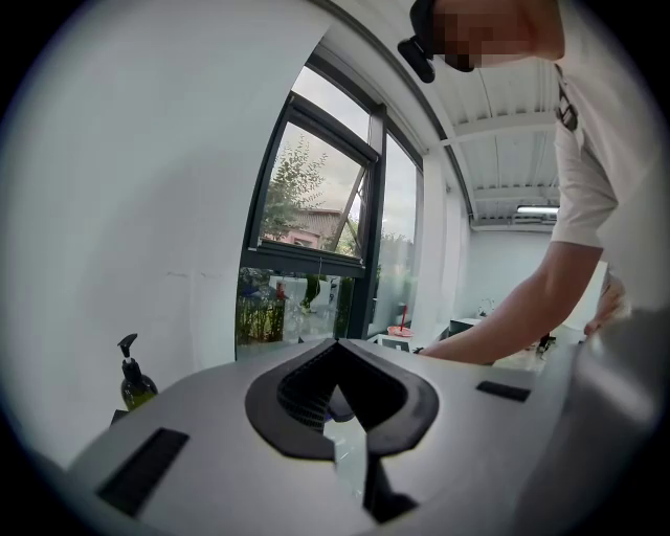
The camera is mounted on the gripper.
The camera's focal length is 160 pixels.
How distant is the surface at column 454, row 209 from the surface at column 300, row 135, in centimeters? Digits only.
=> 244.9
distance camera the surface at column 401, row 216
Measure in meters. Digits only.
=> 1.571
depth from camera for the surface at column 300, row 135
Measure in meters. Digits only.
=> 0.719
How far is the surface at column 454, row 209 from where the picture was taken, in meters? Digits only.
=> 2.058
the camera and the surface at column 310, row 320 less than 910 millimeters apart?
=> Nope
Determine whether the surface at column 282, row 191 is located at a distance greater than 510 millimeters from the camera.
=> Yep
